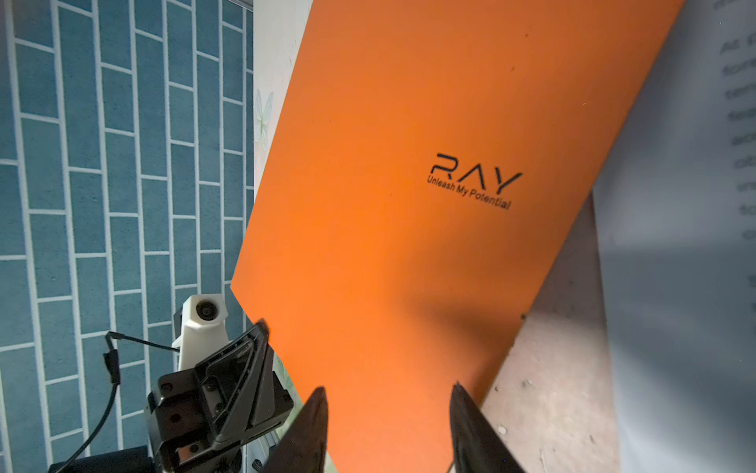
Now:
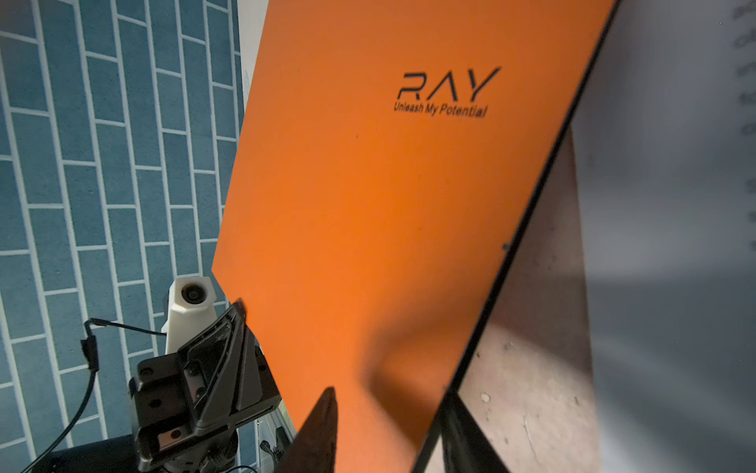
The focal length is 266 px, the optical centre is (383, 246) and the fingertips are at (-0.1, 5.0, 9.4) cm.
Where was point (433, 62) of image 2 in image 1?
[465, 152]
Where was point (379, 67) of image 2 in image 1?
[413, 141]
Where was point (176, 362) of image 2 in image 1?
[194, 377]
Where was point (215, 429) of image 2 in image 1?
[230, 444]
